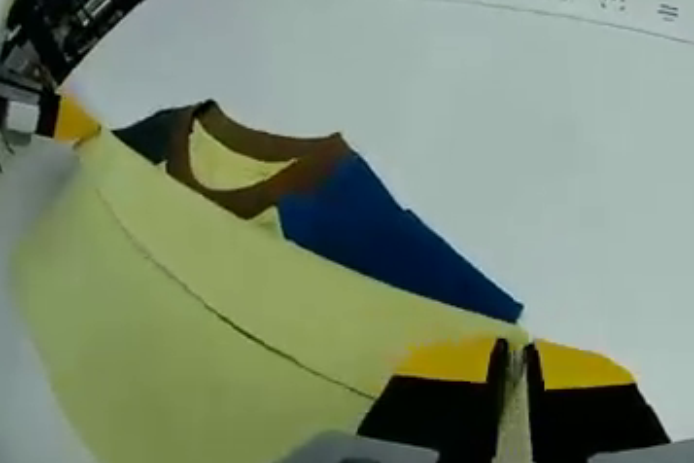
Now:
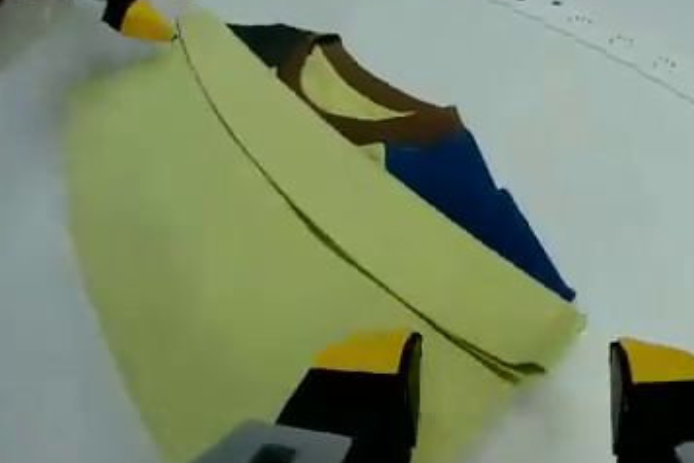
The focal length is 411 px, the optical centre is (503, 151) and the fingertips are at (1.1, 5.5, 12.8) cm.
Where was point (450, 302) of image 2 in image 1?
[371, 363]
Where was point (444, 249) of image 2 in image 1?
[354, 306]
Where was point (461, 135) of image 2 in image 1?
[351, 162]
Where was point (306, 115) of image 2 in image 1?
[198, 204]
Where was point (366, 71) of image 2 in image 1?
[245, 127]
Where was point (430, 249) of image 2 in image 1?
[347, 309]
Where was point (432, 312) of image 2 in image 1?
[355, 380]
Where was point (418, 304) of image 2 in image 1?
[340, 375]
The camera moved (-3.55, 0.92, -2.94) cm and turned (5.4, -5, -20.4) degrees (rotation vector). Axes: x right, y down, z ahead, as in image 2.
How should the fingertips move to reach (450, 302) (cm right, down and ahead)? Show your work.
Match in image 1: (371, 363)
Lens distortion: too large to triangulate
Depth ≈ 15.3 cm
Right of the camera ≈ -2.1 cm
Down from the camera ≈ 5.9 cm
Offset = (right, down, depth) - fingertips = (-2.1, 5.9, 15.3) - (1.1, 5.5, 12.8) = (-3.2, 0.4, 2.5) cm
If I closed now, would that point be between the fingertips? no
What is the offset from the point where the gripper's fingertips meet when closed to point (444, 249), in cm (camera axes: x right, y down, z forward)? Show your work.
Match in image 1: (354, 306)
Lens distortion: too large to triangulate
Depth ≈ 17.0 cm
Right of the camera ≈ -2.5 cm
Down from the camera ≈ 4.2 cm
Offset = (right, down, depth) - fingertips = (-2.5, 4.2, 17.0) - (1.1, 5.5, 12.8) = (-3.6, -1.3, 4.2) cm
If I closed now, would that point be between the fingertips? no
